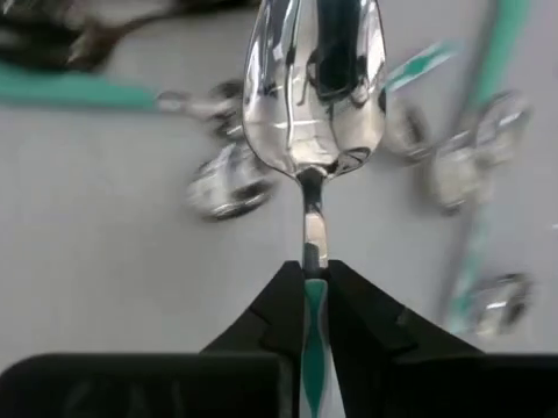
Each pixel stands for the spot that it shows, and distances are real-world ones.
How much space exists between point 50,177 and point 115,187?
0.035 meters

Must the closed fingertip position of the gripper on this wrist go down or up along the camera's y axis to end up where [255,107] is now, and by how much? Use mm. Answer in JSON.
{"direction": "up", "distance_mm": 48}

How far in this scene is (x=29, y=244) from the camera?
7.97 inches

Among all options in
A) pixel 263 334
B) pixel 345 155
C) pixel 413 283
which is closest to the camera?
pixel 263 334

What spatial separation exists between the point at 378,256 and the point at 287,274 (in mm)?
167

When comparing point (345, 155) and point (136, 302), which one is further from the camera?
point (136, 302)

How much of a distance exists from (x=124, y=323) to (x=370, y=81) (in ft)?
0.607

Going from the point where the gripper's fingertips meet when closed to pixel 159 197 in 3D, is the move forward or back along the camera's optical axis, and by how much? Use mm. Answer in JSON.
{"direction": "forward", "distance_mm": 110}

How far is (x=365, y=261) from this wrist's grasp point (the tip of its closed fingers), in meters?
0.146

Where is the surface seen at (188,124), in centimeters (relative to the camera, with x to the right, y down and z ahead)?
(-5.4, -5.0, 22.4)

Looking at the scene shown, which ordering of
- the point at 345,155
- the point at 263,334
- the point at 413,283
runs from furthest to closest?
the point at 413,283 → the point at 345,155 → the point at 263,334

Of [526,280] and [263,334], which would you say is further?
[526,280]

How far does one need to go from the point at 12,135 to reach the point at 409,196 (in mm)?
241

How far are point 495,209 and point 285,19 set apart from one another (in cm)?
23.4

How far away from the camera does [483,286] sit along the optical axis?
10.44 inches

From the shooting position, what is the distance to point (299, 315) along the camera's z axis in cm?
7.2

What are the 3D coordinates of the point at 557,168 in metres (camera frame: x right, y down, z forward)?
(0.208, -0.030, 0.282)

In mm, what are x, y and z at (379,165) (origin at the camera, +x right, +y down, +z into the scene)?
(66, -29, 251)

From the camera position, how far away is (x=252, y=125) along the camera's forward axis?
10.8cm

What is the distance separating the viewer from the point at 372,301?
0.078 meters

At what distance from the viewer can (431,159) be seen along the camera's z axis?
0.242m

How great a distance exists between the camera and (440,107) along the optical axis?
0.861 ft

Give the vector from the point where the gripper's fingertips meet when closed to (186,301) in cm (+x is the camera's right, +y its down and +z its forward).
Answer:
(-6.3, 3.5, 11.1)

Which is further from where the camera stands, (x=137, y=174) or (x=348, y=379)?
(x=137, y=174)

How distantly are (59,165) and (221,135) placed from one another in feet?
0.299

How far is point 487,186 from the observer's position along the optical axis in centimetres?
26.9

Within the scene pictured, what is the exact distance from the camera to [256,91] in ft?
0.346
